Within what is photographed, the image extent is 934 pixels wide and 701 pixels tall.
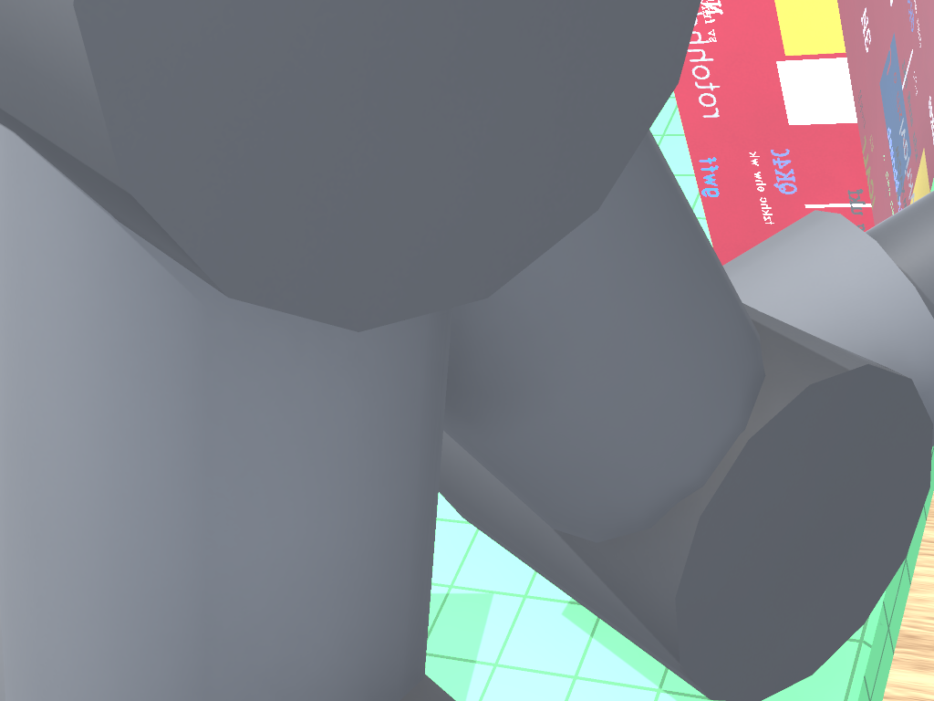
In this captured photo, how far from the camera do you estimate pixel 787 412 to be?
37.6 centimetres

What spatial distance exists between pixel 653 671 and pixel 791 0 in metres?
0.200

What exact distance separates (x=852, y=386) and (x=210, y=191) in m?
0.239

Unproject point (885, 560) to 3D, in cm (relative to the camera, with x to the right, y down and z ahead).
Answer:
(11.1, 5.6, 43.0)

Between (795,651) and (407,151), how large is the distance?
0.259 m

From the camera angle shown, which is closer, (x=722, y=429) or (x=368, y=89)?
(x=368, y=89)

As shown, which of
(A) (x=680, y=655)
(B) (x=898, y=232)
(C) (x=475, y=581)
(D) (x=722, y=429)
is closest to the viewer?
(D) (x=722, y=429)

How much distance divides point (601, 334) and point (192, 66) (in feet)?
0.450

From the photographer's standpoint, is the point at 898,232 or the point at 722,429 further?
the point at 898,232

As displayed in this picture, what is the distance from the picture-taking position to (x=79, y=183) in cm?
20.8

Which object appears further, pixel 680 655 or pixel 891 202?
pixel 891 202

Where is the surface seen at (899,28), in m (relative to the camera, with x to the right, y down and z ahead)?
(0.145, -0.107, 0.540)

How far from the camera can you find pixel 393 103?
196 mm

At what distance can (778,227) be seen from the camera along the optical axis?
20.71 inches

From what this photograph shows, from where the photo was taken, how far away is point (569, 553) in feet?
1.343

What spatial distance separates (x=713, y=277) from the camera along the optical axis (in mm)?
341

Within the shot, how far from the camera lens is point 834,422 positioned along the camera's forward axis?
0.390m

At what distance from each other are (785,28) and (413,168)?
296 mm

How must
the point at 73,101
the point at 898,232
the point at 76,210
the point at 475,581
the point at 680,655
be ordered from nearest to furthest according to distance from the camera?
1. the point at 73,101
2. the point at 76,210
3. the point at 680,655
4. the point at 898,232
5. the point at 475,581

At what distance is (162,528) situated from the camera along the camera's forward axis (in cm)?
23.2

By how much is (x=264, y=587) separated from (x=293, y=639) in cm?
1.1

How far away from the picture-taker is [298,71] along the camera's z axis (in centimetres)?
18.6

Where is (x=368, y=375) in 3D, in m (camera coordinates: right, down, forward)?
(-0.014, 0.004, 0.232)
